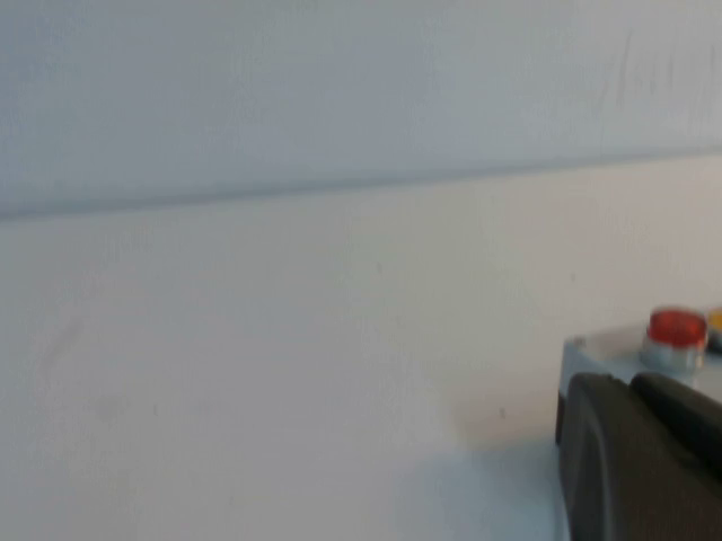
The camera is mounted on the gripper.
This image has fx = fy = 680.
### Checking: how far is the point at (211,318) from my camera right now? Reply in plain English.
It's roughly 0.536 m from the lens.

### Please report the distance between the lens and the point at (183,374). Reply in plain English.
Roughly 0.471 m from the viewpoint.

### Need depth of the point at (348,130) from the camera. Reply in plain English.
Somewhere near 0.657 m.

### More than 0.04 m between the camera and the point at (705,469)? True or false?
true

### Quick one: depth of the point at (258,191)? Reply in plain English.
Around 0.670 m.

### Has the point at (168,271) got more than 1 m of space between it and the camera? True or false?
false

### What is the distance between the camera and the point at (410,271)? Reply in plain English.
Somewhere near 0.594 m.

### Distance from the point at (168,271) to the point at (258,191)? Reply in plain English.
About 0.121 m apart.

